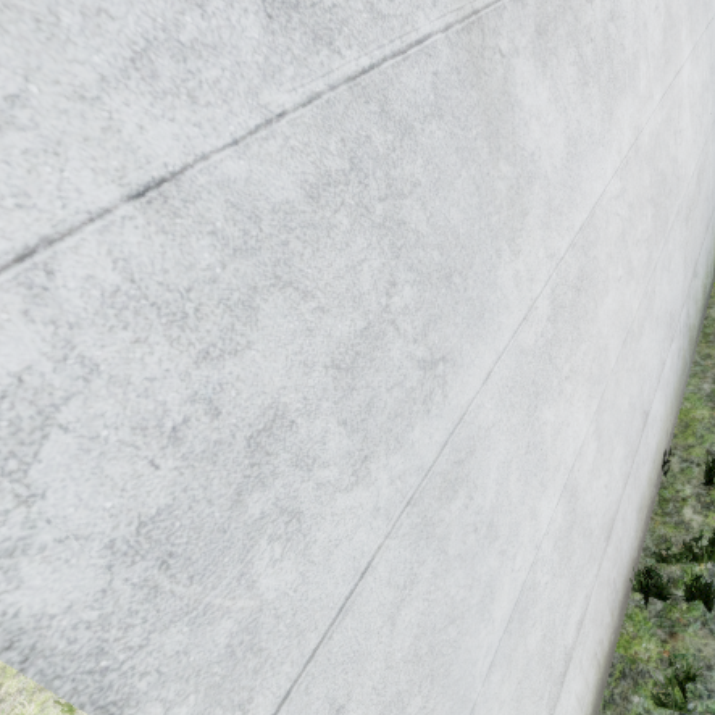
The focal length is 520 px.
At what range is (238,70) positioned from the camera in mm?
1227

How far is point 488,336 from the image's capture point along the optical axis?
2285 mm

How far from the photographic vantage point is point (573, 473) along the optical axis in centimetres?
337

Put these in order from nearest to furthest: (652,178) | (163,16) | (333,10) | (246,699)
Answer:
(163,16) → (333,10) → (246,699) → (652,178)

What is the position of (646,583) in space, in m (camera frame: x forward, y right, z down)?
(4.83, 2.79, 2.16)

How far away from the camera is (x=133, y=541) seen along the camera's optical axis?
3.98ft

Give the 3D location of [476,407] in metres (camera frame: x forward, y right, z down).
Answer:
(2.28, 0.54, 0.22)

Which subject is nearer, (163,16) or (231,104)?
(163,16)

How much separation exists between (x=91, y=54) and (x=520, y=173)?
1883mm

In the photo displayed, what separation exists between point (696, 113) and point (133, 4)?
262 inches

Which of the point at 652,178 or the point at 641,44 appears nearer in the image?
the point at 641,44

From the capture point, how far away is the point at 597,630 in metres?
4.20

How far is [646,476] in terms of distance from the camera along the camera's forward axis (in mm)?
5110

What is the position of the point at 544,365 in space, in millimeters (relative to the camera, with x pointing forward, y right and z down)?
(2809, 1063, 39)

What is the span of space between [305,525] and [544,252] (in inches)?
74.5

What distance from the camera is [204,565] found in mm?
1352

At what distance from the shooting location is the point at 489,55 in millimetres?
2029

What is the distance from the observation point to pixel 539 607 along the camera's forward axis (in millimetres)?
3130

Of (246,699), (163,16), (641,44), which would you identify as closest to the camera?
(163,16)

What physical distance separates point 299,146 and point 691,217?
626 centimetres

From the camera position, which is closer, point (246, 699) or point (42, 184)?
point (42, 184)

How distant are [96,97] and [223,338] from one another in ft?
1.83

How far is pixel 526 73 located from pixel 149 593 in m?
2.48
